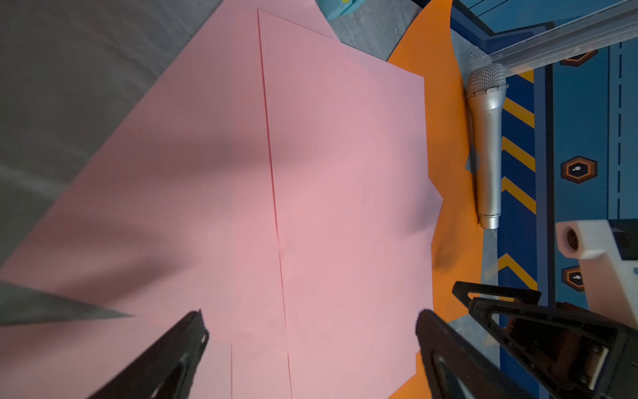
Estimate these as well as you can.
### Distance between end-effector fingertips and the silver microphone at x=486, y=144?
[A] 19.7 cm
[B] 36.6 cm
[B] 36.6 cm

